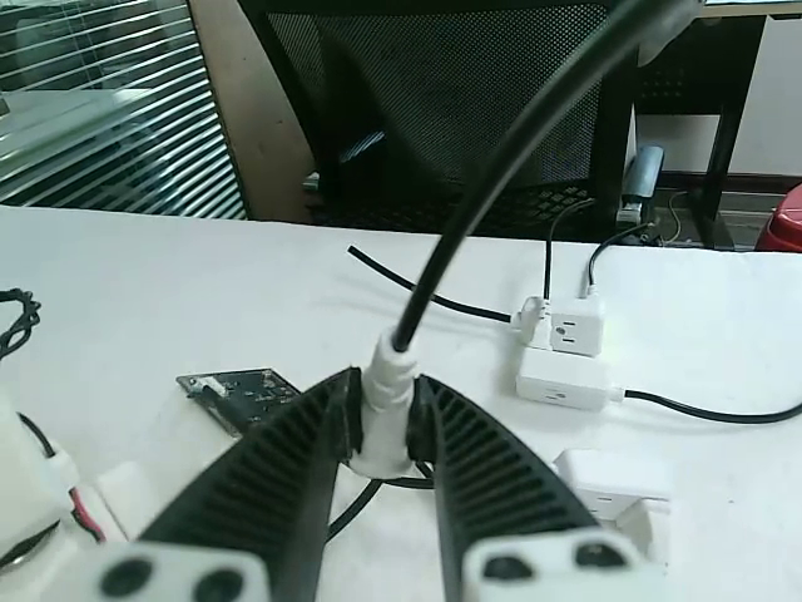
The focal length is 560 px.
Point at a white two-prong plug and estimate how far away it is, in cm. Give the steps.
Position in the image: (389, 364)
Endpoints: (363, 402), (412, 403)
Size in pixels = √((412 - 363)² + (403 - 402)²) = 49 px
Physical size ≈ 1.1 cm
Depth = focal length · physical size / size in pixels = 560 · 1.1 / 49 = 12.6 cm
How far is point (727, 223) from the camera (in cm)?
187.9
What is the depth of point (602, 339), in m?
0.336
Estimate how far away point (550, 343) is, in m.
0.347
